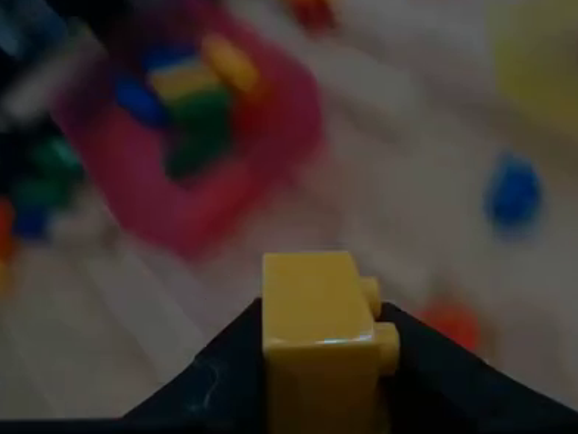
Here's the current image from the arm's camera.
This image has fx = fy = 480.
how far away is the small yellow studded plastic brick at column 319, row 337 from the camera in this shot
7.8 centimeters.
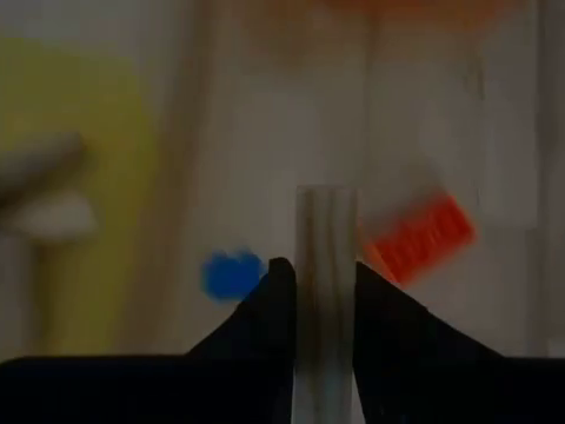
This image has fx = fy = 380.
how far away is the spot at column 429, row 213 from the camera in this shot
24.1 centimeters.
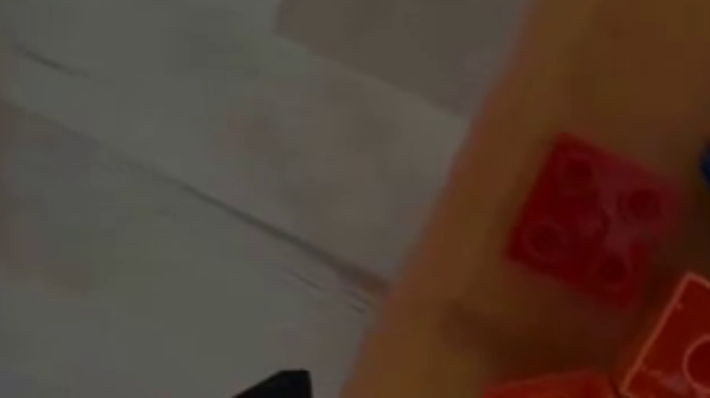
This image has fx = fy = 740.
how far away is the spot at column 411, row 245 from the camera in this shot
19.4 centimeters.
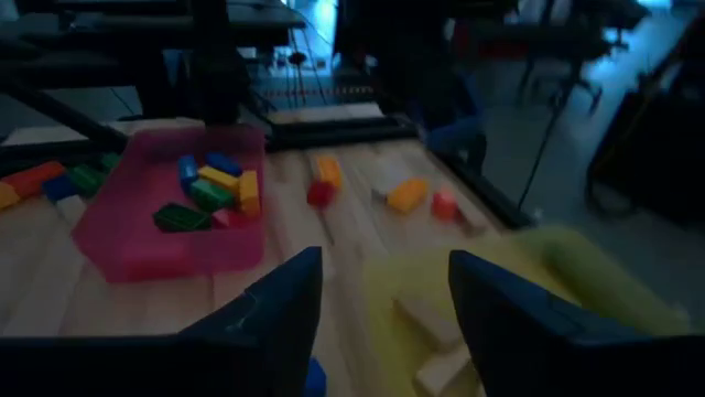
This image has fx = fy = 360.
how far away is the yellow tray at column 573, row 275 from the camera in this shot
40.2 centimeters.
